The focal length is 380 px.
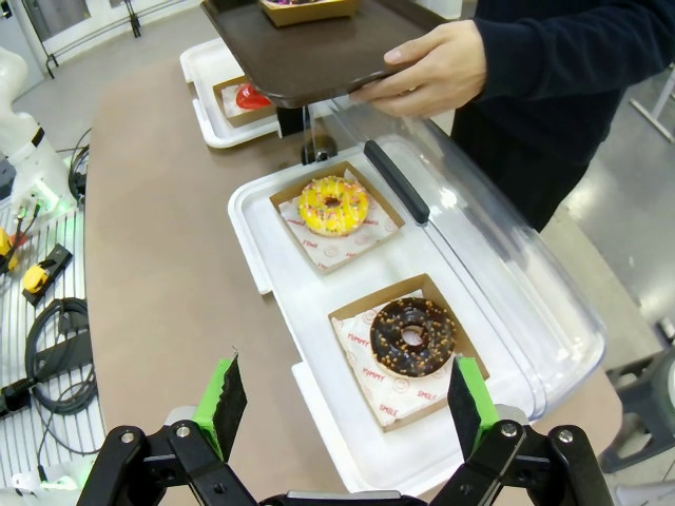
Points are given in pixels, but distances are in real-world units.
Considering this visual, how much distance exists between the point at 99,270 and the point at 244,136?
318mm

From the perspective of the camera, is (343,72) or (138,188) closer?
(343,72)

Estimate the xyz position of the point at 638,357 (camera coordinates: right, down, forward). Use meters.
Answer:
(1.294, 0.419, 1.241)

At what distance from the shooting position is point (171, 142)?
2.132 ft

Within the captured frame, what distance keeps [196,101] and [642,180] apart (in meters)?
2.472

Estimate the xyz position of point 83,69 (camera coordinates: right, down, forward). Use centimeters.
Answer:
(-239.1, -180.4, 269.8)

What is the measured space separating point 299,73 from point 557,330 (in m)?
0.331

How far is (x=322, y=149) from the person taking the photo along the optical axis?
1.756 ft

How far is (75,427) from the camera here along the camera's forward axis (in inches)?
19.94

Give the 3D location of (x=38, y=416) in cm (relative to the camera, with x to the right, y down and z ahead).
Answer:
(-55.7, 29.1, 50.8)

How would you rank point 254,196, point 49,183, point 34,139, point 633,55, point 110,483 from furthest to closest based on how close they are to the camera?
point 49,183, point 34,139, point 254,196, point 633,55, point 110,483

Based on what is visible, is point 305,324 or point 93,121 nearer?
point 305,324

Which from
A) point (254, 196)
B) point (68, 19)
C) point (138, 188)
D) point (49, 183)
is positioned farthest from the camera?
point (68, 19)

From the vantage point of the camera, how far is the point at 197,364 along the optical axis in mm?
427

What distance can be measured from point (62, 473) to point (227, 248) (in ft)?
1.610

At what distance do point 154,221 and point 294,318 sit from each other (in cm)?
28.7

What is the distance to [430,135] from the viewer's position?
373 mm

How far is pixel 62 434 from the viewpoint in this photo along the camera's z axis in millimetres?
495

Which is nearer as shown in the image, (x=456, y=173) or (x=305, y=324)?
(x=456, y=173)

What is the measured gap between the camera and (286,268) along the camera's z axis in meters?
0.483

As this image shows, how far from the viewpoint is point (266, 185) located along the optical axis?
53.7 centimetres

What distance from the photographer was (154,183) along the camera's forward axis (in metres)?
0.592

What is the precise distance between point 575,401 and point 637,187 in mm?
2156
